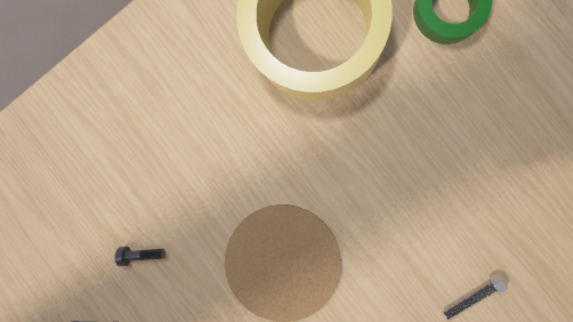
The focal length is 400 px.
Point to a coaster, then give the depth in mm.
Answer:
(282, 263), 312 mm

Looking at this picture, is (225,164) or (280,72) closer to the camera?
(280,72)

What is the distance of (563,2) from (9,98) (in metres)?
0.907

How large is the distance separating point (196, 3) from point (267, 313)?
248mm

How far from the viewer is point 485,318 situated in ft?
0.974

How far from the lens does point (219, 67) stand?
12.52 inches

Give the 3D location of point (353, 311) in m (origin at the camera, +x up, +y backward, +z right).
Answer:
(-0.116, -0.310, 0.052)

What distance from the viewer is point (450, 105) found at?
0.969 ft

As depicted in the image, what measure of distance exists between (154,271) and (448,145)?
250 mm

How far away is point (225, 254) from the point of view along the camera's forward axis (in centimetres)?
31.8

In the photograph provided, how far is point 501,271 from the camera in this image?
0.294 m

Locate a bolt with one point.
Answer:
(477,296)

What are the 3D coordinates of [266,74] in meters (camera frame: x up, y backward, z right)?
(0.057, -0.265, -0.013)

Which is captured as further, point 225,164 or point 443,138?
point 225,164

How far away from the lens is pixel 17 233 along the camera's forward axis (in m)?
0.344

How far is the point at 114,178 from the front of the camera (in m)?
0.332

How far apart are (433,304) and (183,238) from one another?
201mm

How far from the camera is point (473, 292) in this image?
0.293 m
